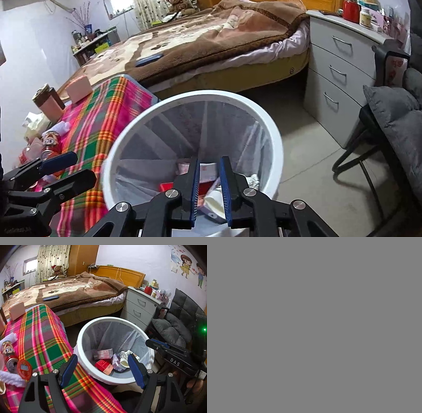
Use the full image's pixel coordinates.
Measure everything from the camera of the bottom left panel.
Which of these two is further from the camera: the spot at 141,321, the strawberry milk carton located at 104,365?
It's the spot at 141,321.
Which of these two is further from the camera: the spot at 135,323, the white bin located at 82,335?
It's the spot at 135,323.
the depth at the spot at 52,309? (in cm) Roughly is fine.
The camera is 44cm from the spot at 52,309.
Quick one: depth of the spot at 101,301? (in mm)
I'd say 668mm.
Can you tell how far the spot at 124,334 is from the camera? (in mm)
Roughly 326mm.
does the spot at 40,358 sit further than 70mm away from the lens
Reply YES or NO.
YES
